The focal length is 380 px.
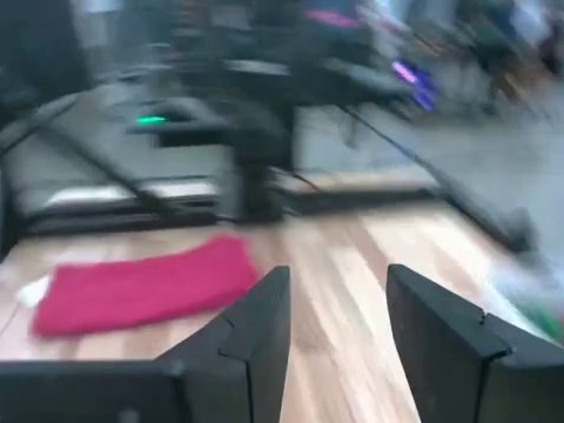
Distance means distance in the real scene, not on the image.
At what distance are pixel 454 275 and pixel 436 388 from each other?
1.630ft

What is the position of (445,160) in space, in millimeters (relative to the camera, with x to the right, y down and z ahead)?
(1407, -439, 3194)

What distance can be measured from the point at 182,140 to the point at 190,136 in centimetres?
2.3

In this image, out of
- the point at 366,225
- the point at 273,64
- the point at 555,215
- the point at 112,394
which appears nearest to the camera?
the point at 112,394

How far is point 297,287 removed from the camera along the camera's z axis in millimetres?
496

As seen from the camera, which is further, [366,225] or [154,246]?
[366,225]

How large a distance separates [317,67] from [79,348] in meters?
0.375

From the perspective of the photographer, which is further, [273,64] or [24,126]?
[24,126]

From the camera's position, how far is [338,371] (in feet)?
1.234

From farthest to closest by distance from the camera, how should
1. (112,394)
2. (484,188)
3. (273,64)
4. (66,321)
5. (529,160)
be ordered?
(529,160) > (484,188) > (66,321) > (273,64) > (112,394)

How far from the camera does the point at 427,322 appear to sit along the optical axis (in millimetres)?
76

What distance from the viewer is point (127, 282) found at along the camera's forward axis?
0.481m

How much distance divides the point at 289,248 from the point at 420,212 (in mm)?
275

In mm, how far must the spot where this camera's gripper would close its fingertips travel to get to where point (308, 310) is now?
361

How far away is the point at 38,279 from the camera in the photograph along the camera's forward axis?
19.78 inches

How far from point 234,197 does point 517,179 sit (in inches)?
117.06

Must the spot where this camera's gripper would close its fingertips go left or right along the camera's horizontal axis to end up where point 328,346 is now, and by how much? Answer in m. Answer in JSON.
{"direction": "right", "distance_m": 0.033}

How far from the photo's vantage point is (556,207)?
245.6 centimetres

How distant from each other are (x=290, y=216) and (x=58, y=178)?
13.97 inches

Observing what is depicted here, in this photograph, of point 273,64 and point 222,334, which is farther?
point 273,64

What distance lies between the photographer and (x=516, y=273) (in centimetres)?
39.6

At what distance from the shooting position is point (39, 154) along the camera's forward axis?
0.550 m

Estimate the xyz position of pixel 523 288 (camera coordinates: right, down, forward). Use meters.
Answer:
(0.263, 0.084, 0.398)

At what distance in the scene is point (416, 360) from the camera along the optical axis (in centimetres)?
8.3

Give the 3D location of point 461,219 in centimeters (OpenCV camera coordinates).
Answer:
(32.4, 1.4, 67.1)

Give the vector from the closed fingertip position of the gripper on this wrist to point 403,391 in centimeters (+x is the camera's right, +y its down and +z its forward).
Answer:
(9.9, 15.3, 24.7)

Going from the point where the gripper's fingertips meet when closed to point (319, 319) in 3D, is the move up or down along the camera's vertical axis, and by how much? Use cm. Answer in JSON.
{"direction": "down", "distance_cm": 10.6}
